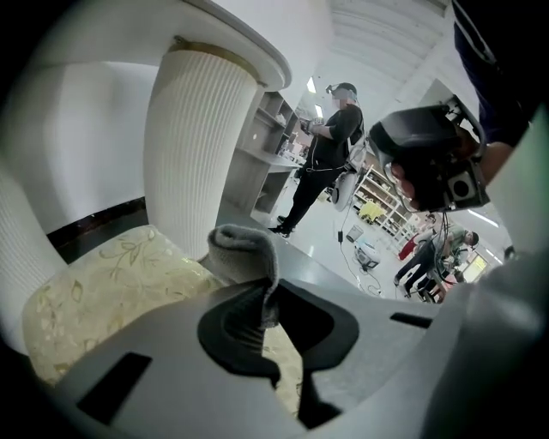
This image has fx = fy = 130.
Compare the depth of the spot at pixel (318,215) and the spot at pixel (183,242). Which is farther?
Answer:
It's the spot at pixel (318,215).
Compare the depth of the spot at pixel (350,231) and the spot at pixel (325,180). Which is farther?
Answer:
It's the spot at pixel (350,231).
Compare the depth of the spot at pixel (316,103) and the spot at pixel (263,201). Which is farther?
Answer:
It's the spot at pixel (316,103).
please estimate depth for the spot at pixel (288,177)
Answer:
Depth: 1.46m.
